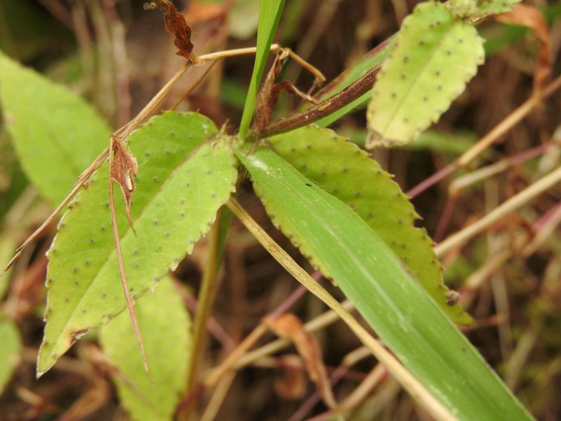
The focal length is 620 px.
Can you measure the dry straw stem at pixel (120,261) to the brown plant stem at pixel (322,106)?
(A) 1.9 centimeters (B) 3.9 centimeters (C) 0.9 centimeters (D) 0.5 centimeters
B
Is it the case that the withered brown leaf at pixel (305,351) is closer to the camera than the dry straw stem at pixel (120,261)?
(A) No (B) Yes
A
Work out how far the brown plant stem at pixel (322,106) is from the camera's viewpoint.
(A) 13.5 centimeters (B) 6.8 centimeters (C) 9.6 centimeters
C
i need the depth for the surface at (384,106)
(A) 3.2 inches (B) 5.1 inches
A
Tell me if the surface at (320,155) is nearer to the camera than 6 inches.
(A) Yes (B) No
A
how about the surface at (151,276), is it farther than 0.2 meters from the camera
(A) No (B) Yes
A
